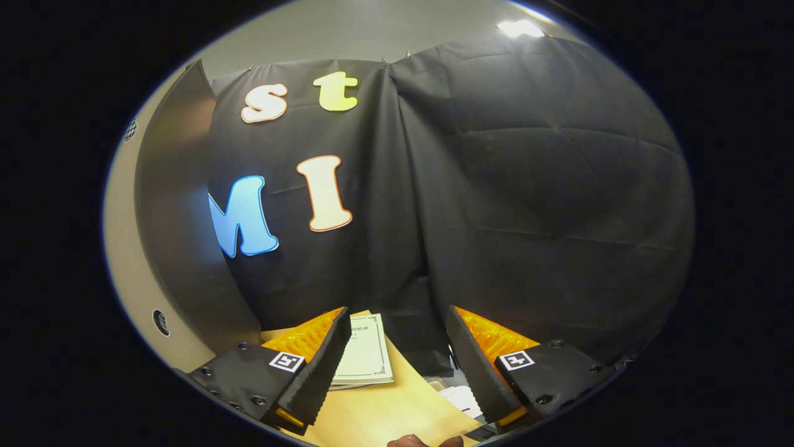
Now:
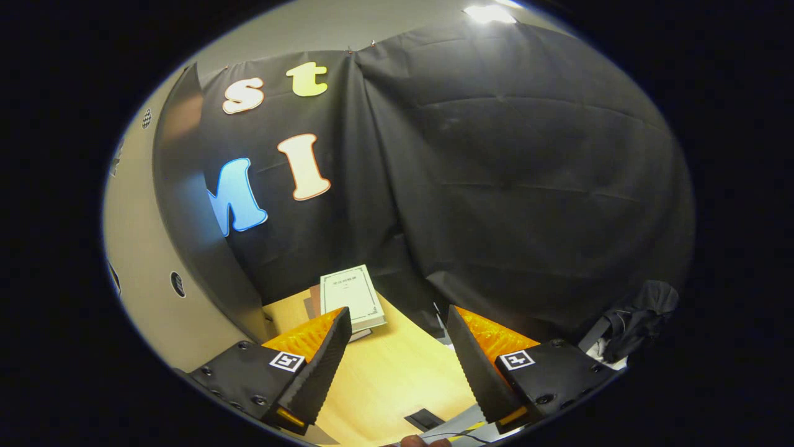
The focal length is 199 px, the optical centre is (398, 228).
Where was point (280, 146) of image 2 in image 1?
[300, 167]
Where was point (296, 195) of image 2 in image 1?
[313, 225]
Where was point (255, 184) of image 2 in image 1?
[267, 207]
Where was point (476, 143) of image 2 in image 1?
[523, 182]
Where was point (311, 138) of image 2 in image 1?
[335, 160]
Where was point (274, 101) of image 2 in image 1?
[298, 113]
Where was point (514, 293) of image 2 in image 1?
hidden
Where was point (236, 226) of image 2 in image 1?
[243, 249]
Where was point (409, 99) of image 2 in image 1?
[448, 123]
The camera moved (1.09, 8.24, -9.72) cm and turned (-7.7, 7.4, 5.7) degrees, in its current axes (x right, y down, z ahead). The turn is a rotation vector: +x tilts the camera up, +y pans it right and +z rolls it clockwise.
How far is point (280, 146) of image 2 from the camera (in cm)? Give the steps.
In image 1: (300, 167)
Lens distortion: too large to triangulate
Depth: about 65.7 cm
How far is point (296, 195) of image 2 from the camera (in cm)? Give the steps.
In image 1: (313, 225)
Lens distortion: too large to triangulate
Depth: about 74.4 cm
